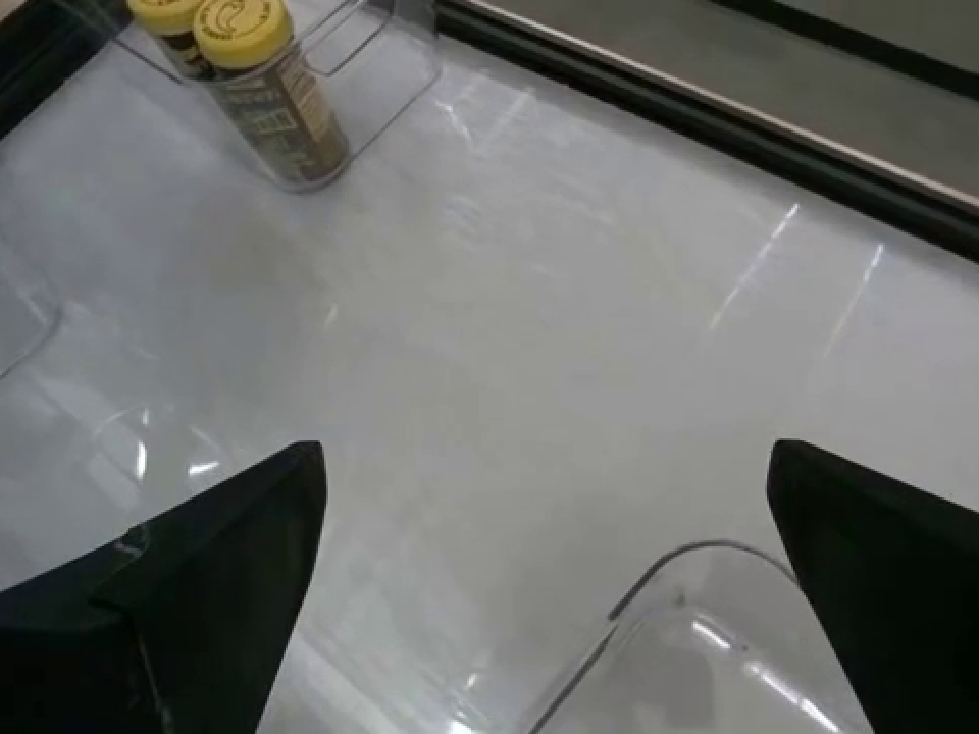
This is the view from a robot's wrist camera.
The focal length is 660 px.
### Suppose the picture is rotated 270 degrees clockwise. Is the olive-labelled jar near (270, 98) then in the bottom or top half?
[A] top
[B] bottom
B

### Would moving the gripper right in the camera's view bring it closer to the lid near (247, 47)?
[A] no
[B] yes
A

### Which way should the olive-labelled jar slide to reach the farther side edge of the photo, right or left?
[A] right
[B] left
A

### Suppose the image is mirrored so that its top and bottom trade places. Is the lid then on the left or right side?
[A] right
[B] left
B

